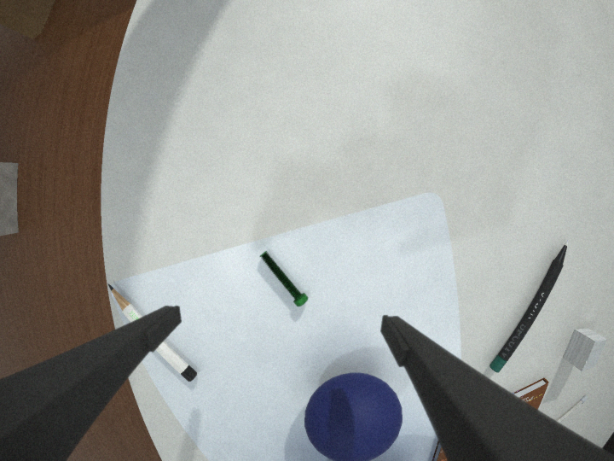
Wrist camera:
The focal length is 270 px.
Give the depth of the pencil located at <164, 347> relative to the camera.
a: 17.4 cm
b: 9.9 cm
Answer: a: 17.4 cm
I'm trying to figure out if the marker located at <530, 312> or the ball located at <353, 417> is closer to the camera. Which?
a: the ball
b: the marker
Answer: a: the ball
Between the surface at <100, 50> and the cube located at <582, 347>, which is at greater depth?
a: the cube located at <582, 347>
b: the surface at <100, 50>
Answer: b: the surface at <100, 50>
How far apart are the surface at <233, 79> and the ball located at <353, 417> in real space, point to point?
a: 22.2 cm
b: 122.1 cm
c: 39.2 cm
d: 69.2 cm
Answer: a: 22.2 cm
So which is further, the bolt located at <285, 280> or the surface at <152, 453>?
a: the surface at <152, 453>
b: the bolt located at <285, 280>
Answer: a: the surface at <152, 453>
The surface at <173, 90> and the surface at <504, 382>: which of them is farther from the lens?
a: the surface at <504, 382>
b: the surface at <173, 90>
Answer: a: the surface at <504, 382>
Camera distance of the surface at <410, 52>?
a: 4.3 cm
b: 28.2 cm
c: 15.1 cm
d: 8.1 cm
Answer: c: 15.1 cm
